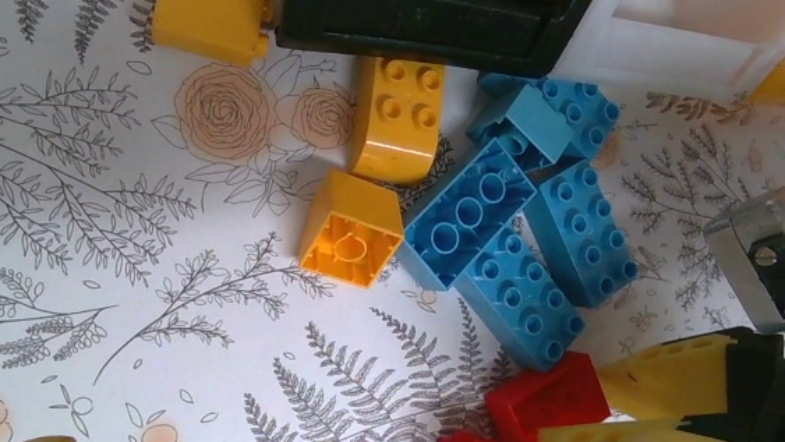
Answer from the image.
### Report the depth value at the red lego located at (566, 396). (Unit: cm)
24.0 cm

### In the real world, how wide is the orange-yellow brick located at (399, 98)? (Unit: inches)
1.4 in

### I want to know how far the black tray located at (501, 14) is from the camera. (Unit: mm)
211 mm

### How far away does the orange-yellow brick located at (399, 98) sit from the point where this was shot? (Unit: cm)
22.2 cm

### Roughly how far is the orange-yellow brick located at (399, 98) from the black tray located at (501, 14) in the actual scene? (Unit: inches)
2.0 in

